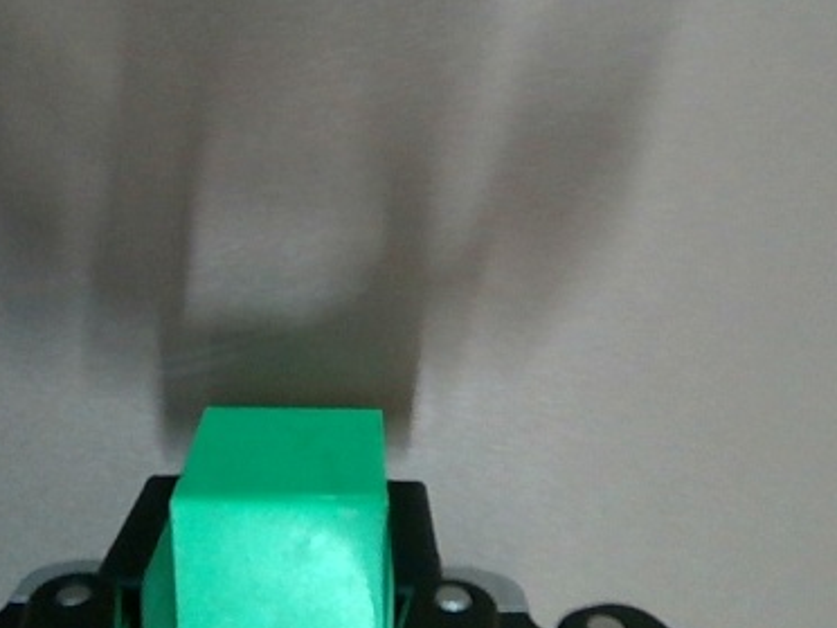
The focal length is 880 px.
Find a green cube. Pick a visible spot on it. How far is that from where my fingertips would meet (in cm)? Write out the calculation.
Where the fingertips would meet: pixel (285, 569), depth: about 16.4 cm
Green cube: pixel (280, 498), depth: about 13.1 cm
Forward = object depth - fingertip depth = 13.1 - 16.4 = -3.3 cm
Right of the fingertips: about 0.1 cm
Down from the fingertips: about -2.3 cm
Distance = sqrt(forward^2 + right^2 + down^2) = sqrt((-3.3)^2 + 0.1^2 + (-2.3)^2) = 4.0 cm
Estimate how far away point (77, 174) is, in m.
0.160
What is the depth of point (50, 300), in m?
0.167
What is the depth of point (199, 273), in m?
0.166
